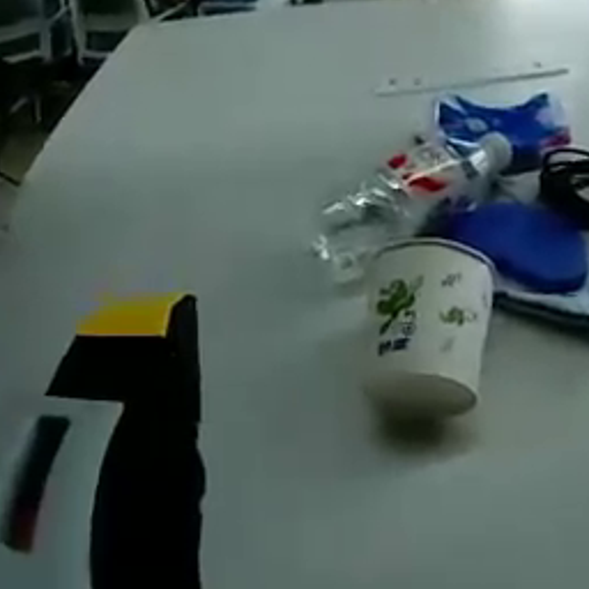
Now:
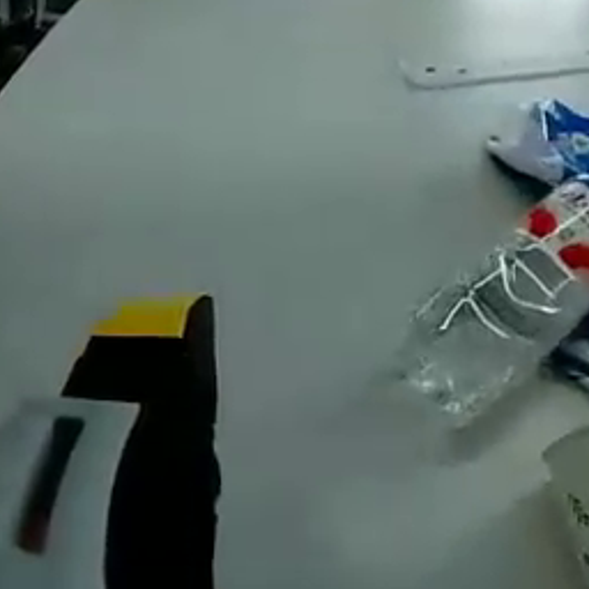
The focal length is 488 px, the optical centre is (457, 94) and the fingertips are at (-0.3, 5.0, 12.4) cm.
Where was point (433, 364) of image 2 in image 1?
[338, 246]
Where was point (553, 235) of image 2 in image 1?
[401, 168]
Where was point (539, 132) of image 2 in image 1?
[435, 116]
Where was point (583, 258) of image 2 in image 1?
[421, 184]
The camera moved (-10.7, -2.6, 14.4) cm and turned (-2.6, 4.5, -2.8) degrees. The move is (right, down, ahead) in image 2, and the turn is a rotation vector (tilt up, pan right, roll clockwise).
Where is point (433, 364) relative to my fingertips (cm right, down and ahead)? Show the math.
Match in image 1: (338, 246)
Lens distortion: too large to triangulate
Depth by eye ≈ 18.8 cm
Right of the camera ≈ -1.0 cm
Down from the camera ≈ 11.7 cm
From the fingertips = (right, down, depth) − fingertips = (-1.0, 11.7, 18.8) − (-0.3, 5.0, 12.4) = (-0.7, 6.7, 6.4) cm
Between the fingers? no
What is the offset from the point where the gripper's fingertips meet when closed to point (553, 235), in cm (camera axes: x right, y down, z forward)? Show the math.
Match in image 1: (401, 168)
Lens distortion: small
Corrected for the turn = (401, 168) rotated by (2.6, -4.5, 2.8) degrees = (359, 142)
Shift in x = 359 − 553 = -194 px
Pixels from centre = 359 − 457 = -98 px
Depth = (focal length × move right − pixels from centre × move ahead) / shift = (488 × (-10.7) − (-98) × 14.4) / (-194) = (-5221.6 − (-1411.2)) / (-194) = -3810.4 / (-194) = 19.6 cm
Right of the camera ≈ 4.0 cm
Down from the camera ≈ 5.9 cm
From the fingertips = (right, down, depth) − fingertips = (4.0, 5.9, 19.6) − (-0.3, 5.0, 12.4) = (4.3, 0.9, 7.2) cm
Between the fingers? no
